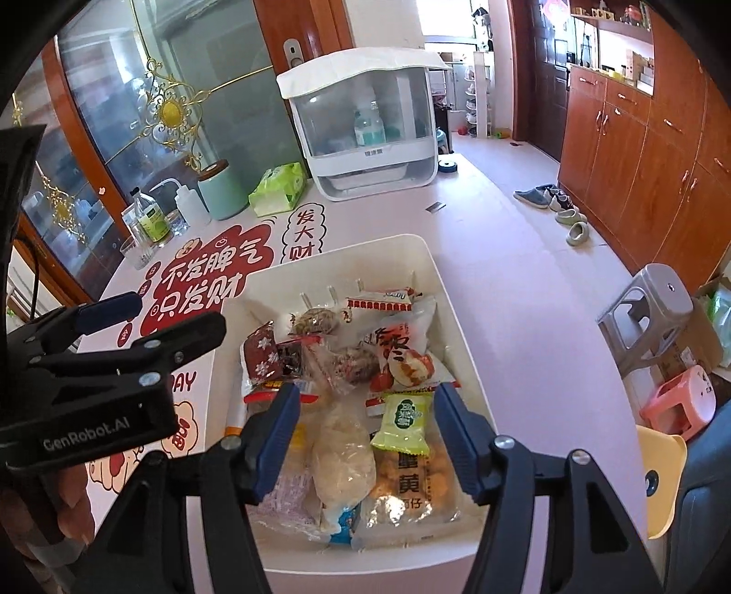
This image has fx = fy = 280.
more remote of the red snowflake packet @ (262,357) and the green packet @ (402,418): red snowflake packet
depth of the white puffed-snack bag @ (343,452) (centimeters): 20.8
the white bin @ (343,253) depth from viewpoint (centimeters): 30.9
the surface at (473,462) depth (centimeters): 7.2
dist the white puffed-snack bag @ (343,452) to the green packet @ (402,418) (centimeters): 5.6
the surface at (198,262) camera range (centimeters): 51.5
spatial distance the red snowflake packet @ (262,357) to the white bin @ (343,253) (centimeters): 14.3
